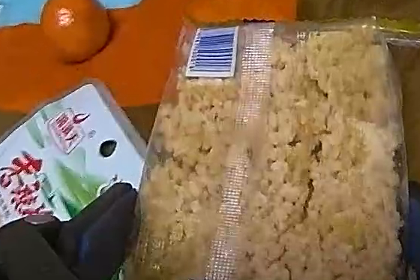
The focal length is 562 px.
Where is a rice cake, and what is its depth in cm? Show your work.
Position in the image: (276, 142)
Edges: (143, 177), (407, 184)
Size in the image = √((407 − 143)² + (184 − 177)²) = 264 px
Physical size ≈ 6.2 cm
Depth = focal length × physical size ÷ size in the image = 562 × 6.2 ÷ 264 = 13.2 cm
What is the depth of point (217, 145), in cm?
13.6
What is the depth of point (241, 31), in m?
0.162
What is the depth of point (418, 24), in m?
0.196
